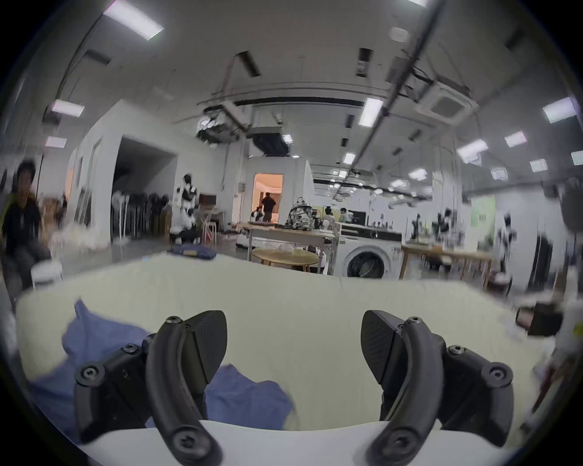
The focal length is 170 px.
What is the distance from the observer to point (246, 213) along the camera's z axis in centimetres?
665.3

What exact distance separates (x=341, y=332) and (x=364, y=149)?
685.3 cm

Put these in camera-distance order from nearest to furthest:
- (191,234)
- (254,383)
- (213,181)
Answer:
(254,383), (191,234), (213,181)

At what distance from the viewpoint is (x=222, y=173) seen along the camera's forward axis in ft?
19.349

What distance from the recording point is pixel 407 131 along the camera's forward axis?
5.618 m

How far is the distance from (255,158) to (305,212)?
577.6 cm

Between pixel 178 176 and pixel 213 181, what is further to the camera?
pixel 213 181

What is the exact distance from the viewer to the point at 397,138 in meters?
6.544

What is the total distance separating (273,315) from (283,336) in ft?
0.317

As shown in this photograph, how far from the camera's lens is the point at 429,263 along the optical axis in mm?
3388

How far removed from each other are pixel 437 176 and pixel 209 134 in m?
8.573

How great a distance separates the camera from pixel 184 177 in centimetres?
318.3

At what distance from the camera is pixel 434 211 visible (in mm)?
5190

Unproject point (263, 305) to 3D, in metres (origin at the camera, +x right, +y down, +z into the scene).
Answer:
(-0.095, 0.241, 0.538)

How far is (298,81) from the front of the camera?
3404 millimetres

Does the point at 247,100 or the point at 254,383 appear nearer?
the point at 254,383

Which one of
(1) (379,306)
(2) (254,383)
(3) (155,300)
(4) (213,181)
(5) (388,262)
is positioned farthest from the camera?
(4) (213,181)

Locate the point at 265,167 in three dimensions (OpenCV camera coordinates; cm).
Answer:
(-102.6, -263.0, 646.8)

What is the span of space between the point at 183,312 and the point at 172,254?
0.575 meters

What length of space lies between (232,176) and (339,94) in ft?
14.613

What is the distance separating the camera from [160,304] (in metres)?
0.389

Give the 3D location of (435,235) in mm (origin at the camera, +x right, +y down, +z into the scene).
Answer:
(4210, 61, 3938)

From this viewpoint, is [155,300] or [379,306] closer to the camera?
[155,300]
